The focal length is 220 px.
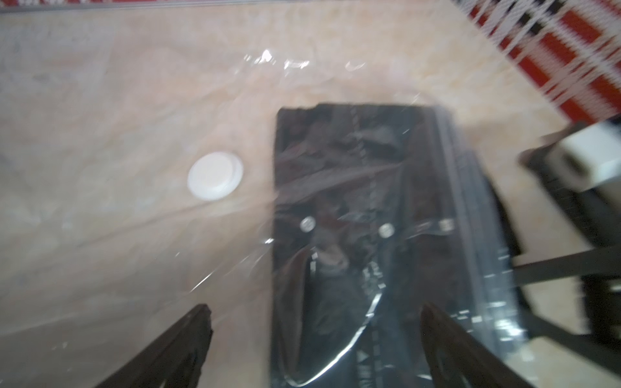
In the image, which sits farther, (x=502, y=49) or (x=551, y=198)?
(x=502, y=49)

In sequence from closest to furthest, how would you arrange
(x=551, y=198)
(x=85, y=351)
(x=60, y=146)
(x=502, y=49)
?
1. (x=85, y=351)
2. (x=60, y=146)
3. (x=551, y=198)
4. (x=502, y=49)

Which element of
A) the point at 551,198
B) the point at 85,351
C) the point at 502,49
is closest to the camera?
the point at 85,351

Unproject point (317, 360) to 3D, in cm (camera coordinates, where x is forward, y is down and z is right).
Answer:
(15.1, 10.9, 0.3)

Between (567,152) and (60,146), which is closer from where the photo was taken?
(60,146)

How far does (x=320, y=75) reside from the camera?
0.31 meters

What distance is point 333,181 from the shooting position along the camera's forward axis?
7.94 inches

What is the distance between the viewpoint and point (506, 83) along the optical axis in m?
0.36

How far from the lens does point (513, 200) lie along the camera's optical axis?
26.1 centimetres

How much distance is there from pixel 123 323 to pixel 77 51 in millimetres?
327

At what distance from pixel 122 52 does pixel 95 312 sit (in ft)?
0.98

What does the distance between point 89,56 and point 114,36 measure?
4.6 cm

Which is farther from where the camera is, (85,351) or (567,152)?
(567,152)

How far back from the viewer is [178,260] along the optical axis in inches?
7.54

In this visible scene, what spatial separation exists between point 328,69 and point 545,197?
1.051 feet

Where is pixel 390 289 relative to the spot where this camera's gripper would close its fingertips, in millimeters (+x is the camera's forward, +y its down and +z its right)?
(75, 21, 60)

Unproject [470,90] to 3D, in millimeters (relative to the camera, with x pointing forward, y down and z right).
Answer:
(339, -148, 244)

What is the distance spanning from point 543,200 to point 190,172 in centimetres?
41.0

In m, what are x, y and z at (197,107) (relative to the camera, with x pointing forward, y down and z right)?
(0.263, -0.095, -0.140)

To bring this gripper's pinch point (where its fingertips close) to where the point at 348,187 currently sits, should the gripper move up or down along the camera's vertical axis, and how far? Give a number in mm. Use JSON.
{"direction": "up", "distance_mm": 54}

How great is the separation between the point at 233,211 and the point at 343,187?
0.11 meters

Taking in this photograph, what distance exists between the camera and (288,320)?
16.0 centimetres

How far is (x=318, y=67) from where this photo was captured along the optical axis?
0.32 meters

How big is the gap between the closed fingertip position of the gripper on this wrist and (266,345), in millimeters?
108

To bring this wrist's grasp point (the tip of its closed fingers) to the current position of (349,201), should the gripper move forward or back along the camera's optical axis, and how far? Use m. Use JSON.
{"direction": "forward", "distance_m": 0.096}

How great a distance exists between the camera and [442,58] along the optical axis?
36.5 centimetres

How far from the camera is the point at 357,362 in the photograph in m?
0.15
